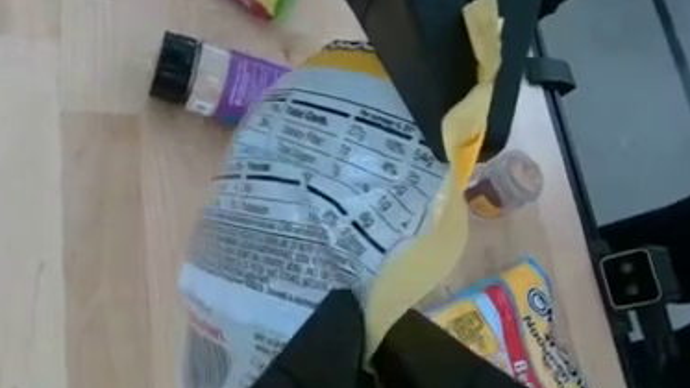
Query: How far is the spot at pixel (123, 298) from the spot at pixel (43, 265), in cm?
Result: approximately 4.8 cm
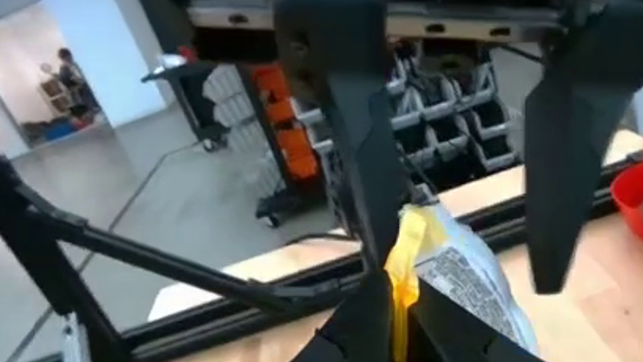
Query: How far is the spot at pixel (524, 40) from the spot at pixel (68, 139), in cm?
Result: approximately 576.8 cm
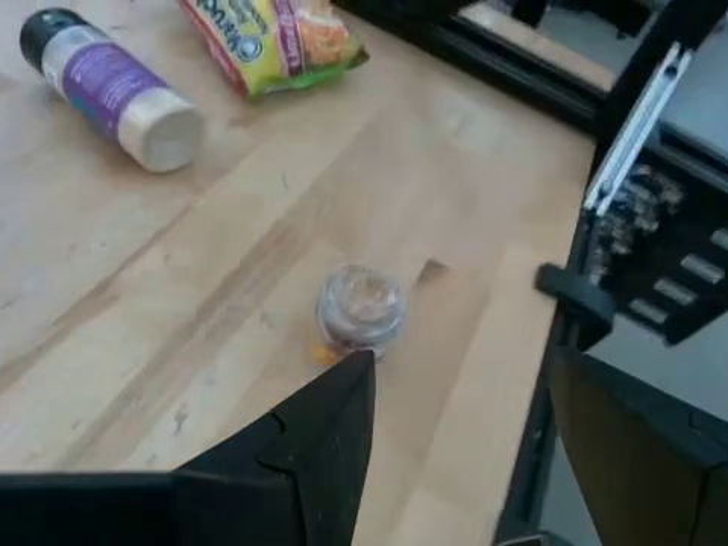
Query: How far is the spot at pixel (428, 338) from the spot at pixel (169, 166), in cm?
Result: approximately 18.8 cm
